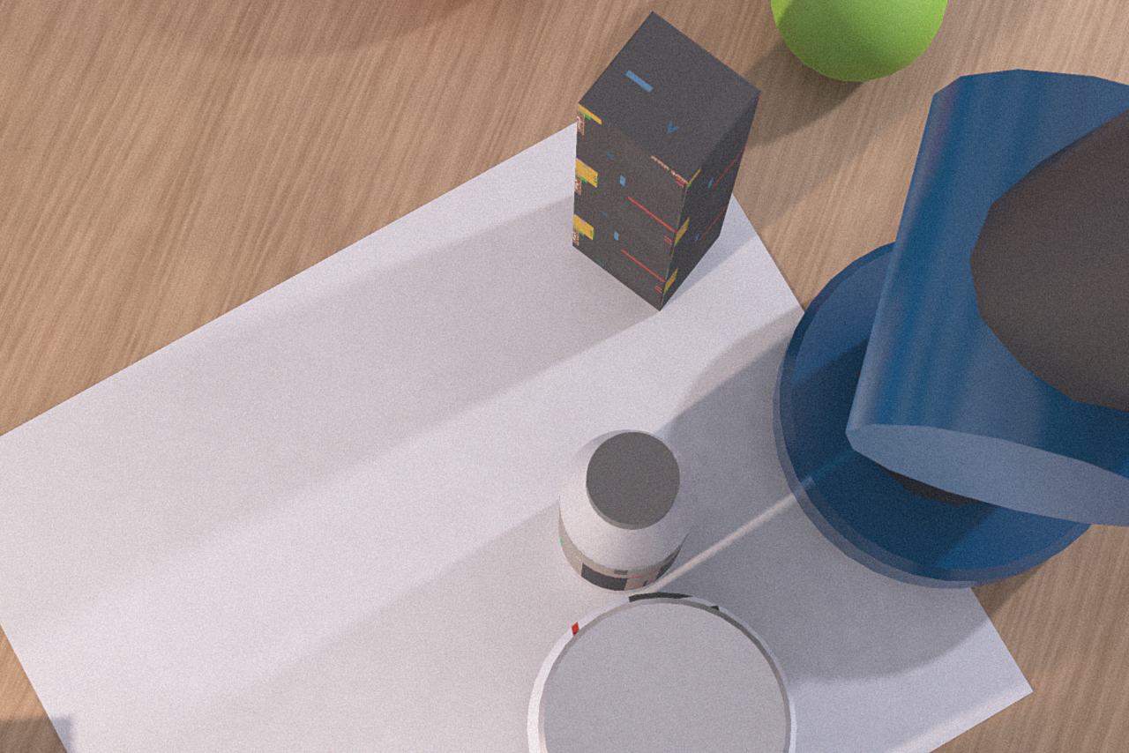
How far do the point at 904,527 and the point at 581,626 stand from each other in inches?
5.66

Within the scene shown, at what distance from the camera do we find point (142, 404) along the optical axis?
2.907 ft

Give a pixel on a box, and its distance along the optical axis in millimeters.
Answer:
(658, 159), 716 millimeters

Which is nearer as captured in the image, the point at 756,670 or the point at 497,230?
the point at 756,670

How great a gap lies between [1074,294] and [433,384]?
1.150ft

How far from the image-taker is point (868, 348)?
68.9 cm

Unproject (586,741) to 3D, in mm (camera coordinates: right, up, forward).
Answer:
(7, -118, 743)

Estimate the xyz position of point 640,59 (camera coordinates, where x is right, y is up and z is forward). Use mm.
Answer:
(24, 99, 723)

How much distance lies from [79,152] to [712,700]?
34.6 cm

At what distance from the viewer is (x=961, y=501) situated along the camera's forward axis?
833mm

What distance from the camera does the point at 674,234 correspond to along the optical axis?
30.62 inches

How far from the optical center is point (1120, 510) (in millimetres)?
684

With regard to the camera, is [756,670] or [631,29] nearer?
[756,670]

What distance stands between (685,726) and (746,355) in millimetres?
193

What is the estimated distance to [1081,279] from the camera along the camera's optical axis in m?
0.581

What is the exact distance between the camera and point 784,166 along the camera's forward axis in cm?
90.7

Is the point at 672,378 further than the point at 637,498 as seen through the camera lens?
Yes

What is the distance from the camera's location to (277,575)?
87.4 cm
